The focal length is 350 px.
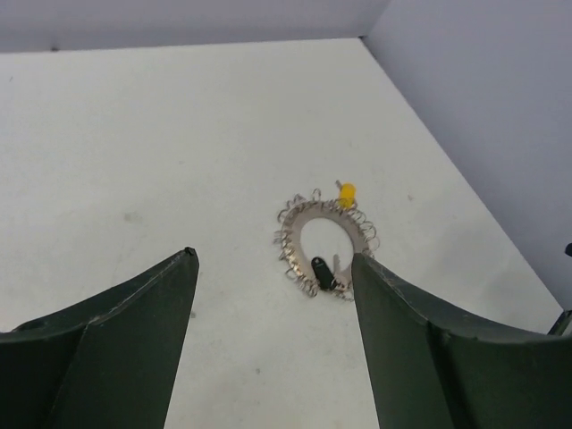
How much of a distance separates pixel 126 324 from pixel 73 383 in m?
0.02

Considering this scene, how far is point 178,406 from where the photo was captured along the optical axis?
0.34 metres

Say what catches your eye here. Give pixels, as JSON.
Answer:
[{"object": "small rings", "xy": [290, 255]}, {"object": "keyring", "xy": [351, 235]}]

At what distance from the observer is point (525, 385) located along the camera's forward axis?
0.05 meters

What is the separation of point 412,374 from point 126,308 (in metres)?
0.07

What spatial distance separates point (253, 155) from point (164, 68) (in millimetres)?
187

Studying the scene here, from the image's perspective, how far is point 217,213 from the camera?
1.472ft

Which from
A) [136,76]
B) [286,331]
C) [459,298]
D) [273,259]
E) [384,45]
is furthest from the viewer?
[384,45]

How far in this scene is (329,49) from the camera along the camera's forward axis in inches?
28.45

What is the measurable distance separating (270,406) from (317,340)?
0.09m

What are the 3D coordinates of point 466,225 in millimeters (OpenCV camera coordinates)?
(338, 13, 646)

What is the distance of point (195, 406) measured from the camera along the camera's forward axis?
34.2 centimetres

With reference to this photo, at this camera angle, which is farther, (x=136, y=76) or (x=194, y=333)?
(x=136, y=76)

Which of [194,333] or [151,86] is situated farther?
[151,86]

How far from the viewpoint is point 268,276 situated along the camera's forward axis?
438mm

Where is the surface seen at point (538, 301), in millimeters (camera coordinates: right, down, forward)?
(462, 151, 631)

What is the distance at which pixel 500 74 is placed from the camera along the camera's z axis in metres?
0.65

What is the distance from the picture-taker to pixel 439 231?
1.988ft
